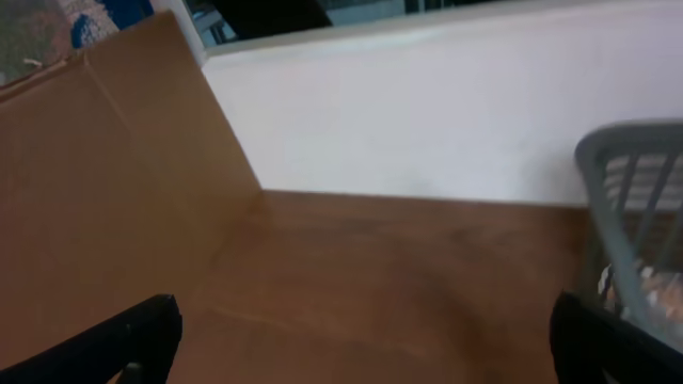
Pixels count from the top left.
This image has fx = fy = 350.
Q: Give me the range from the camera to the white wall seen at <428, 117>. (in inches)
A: 25.1 in
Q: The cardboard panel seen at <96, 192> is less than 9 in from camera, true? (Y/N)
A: N
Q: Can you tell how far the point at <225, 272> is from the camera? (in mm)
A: 757 mm
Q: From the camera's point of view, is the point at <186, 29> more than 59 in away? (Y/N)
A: N
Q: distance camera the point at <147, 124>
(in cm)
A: 62.6 cm
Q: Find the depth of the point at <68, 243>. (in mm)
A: 520 mm
